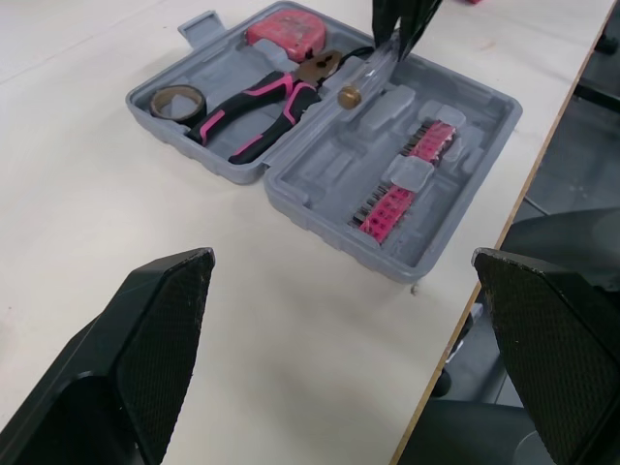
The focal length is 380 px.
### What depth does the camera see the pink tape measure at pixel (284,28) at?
344 millimetres

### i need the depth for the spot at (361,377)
202 millimetres

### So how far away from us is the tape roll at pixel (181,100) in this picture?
299 millimetres

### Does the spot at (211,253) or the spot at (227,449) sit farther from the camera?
the spot at (227,449)

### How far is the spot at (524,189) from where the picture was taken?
285 millimetres

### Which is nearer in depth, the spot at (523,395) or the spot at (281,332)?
the spot at (523,395)

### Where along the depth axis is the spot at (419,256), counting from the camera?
240 millimetres

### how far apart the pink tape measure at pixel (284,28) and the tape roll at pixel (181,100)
121 millimetres

